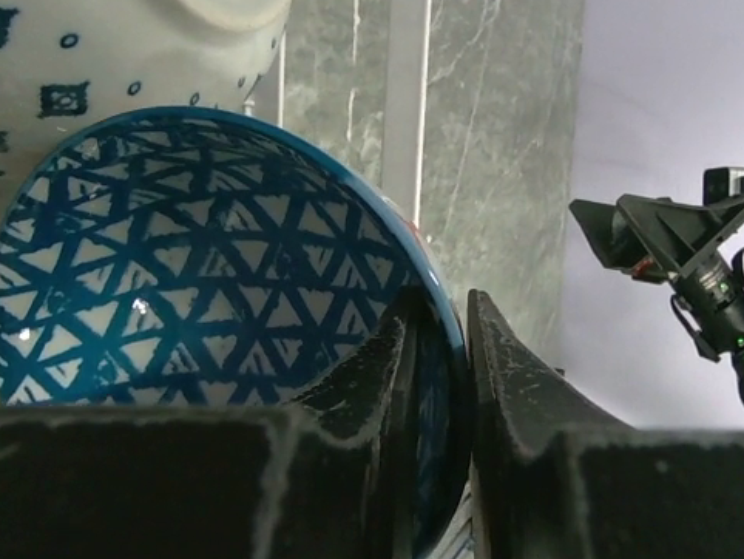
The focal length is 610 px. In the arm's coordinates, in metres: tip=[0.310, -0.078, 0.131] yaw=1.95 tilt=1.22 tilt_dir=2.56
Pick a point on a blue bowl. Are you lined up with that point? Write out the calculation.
Blue bowl: pixel (190, 255)
Where the gripper would land if lowered straight down: (355, 282)
Gap right in the picture ≈ -0.012 m
Gap up in the picture ≈ 0.004 m
Picture right, in the arm's axes = (cos(yaw), sin(yaw)) = (cos(1.95), sin(1.95)) = (-0.370, 0.929)
Picture up, in the arm's axes = (-sin(yaw), cos(yaw)) = (-0.929, -0.370)
Move = gap right × picture right + gap up × picture up = -0.012 × (-0.370, 0.929) + 0.004 × (-0.929, -0.370) = (0.001, -0.013) m
New position = tip + move = (0.310, -0.078) + (0.001, -0.013) = (0.311, -0.091) m
Distance to move = √(0.001² + (-0.013)²) = 0.013 m
Lined up (within 0.02 m)? 0.013 < 0.02, so yes
